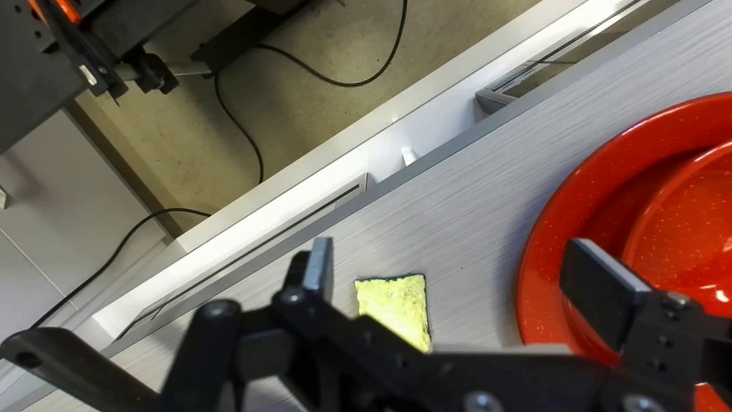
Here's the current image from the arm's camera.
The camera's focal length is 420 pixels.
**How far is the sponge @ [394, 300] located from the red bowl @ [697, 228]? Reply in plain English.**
Somewhere around 21.7 cm.

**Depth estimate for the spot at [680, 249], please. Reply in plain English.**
29.8 cm from the camera.

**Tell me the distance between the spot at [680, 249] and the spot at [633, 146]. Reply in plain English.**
The distance is about 10.0 cm.

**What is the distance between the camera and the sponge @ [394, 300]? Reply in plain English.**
Roughly 30.3 cm.

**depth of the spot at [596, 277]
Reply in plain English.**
Roughly 13.9 cm from the viewpoint.

